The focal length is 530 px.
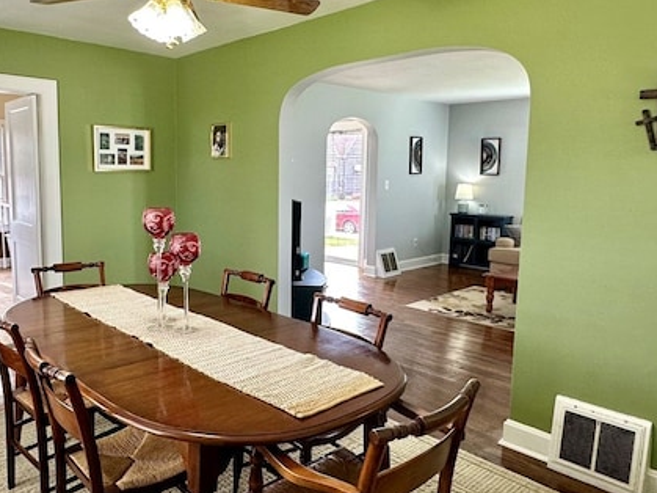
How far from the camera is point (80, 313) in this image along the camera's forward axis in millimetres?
2324

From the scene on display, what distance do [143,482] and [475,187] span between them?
7.32 metres

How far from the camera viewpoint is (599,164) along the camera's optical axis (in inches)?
98.0

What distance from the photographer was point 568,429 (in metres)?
2.65

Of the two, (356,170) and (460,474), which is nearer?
(460,474)

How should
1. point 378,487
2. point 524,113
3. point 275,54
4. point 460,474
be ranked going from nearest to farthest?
point 378,487
point 460,474
point 275,54
point 524,113

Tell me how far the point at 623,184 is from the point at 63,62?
3807 millimetres

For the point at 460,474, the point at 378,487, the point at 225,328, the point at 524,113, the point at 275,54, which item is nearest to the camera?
the point at 378,487

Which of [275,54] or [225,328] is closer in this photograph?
[225,328]

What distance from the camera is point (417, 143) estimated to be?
791 centimetres

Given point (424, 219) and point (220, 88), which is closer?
point (220, 88)

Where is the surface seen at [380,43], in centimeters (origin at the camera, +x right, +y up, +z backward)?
(30, 121, -316)

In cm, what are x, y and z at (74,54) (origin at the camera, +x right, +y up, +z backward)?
(-201, 152, -393)

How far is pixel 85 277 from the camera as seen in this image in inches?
164

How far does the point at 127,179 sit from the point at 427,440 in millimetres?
3133

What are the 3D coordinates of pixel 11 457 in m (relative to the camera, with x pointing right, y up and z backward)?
(-1.36, -0.91, -2.18)

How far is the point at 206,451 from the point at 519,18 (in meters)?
2.39

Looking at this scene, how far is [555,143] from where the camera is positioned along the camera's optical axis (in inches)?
103

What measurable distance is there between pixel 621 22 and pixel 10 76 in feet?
12.4

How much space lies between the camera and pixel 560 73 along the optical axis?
255cm

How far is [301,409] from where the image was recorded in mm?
1496

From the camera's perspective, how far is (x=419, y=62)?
197 inches

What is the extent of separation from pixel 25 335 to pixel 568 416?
2438 millimetres
